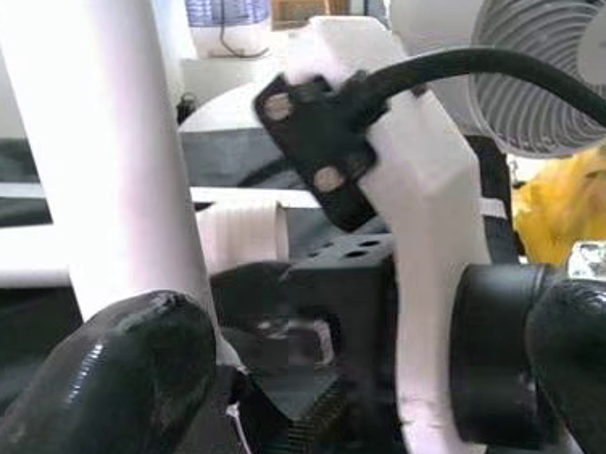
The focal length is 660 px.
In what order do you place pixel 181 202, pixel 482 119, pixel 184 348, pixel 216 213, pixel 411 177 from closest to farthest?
pixel 184 348 < pixel 411 177 < pixel 181 202 < pixel 216 213 < pixel 482 119

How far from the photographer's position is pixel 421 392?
15.4cm

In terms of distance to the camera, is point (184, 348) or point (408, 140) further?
point (408, 140)

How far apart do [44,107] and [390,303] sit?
0.109 metres

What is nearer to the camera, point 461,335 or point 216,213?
point 461,335

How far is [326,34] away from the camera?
0.509 feet

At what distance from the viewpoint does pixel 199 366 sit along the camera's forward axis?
9.5 centimetres

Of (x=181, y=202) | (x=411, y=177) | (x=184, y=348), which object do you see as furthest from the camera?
(x=181, y=202)

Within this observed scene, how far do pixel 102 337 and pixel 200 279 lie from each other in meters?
0.124

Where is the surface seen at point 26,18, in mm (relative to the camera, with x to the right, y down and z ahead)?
(-72, -54, 176)

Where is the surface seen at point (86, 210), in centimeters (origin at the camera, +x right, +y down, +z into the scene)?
(-6.2, -0.5, 19.2)

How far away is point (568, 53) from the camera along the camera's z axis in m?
0.523

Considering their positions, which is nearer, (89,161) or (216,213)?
(89,161)

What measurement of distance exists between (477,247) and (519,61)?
0.048 meters

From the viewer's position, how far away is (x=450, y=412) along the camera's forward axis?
0.504 feet

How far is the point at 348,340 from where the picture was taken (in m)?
0.166

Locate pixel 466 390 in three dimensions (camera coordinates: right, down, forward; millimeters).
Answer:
(39, 39, 151)

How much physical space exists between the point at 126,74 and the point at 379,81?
0.073 meters

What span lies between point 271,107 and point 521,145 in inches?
19.70

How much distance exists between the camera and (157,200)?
191 millimetres

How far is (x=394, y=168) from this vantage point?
15.2 cm

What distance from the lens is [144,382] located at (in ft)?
0.249

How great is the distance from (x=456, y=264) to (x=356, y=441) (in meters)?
0.057
